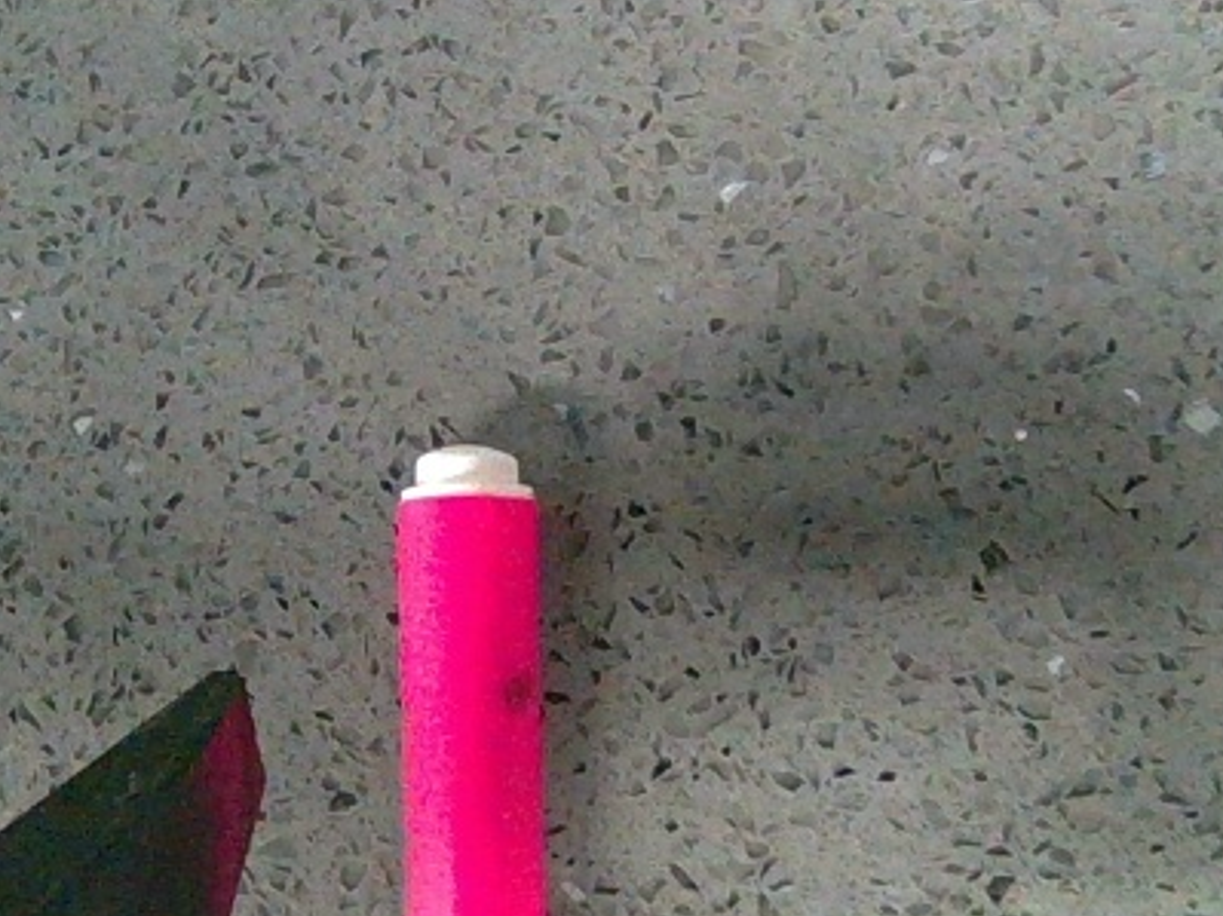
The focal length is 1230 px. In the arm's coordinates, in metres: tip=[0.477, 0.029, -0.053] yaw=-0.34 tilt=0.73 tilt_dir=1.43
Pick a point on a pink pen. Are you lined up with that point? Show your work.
Pink pen: at (467, 519)
Going straight down, the gripper lands at: (758, 702)
Error right in the image: about -0.030 m
Error up in the image: about 0.019 m
Image right, in the arm's axes = (cos(yaw), sin(yaw)) = (cos(-0.34), sin(-0.34)) = (0.943, -0.333)
Image up, in the arm's axes = (-sin(yaw), cos(yaw)) = (0.333, 0.943)
Move = error right * image right + error up * image up = -0.030 * (0.943, -0.333) + 0.019 * (0.333, 0.943) = (-0.022, 0.028) m
Goal = tip + move = (0.477, 0.029) + (-0.022, 0.028) = (0.455, 0.057) m
Distance to move = sqrt((-0.022)^2 + 0.028^2) = 0.036 m
Lined up (within 0.02 m)? 0.036 >= 0.02, so no
